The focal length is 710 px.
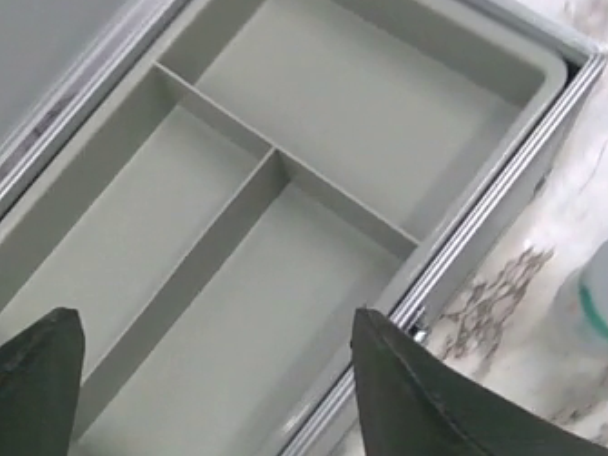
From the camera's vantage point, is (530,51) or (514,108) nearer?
(530,51)

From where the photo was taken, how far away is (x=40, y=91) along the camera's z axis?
0.29 meters

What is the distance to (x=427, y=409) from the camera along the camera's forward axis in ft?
0.30

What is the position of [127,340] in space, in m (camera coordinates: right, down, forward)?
(-0.068, 0.043, 0.268)

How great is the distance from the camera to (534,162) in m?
0.27

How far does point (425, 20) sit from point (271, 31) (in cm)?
7.3

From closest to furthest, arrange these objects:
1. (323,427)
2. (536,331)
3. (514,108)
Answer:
(323,427) → (514,108) → (536,331)

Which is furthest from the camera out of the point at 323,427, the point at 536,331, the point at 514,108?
the point at 536,331

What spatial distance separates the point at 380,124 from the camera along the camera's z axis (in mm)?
304

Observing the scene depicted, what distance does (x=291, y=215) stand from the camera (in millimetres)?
298

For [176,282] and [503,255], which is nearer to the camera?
[176,282]

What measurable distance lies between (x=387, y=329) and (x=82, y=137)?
19.6cm

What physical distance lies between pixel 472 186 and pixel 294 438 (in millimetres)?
107

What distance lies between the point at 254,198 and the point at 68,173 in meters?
0.08

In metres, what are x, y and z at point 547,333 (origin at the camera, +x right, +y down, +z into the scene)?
(0.116, 0.050, 0.348)

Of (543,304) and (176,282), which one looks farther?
(543,304)

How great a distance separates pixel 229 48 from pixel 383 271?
12.6cm

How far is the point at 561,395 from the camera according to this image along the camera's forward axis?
0.34 meters

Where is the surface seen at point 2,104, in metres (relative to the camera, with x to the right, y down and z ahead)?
(-0.131, -0.054, 0.300)

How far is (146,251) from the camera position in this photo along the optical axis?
304 millimetres

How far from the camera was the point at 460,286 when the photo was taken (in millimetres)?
341

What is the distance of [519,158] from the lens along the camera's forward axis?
0.25 meters

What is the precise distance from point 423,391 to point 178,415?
0.654 ft
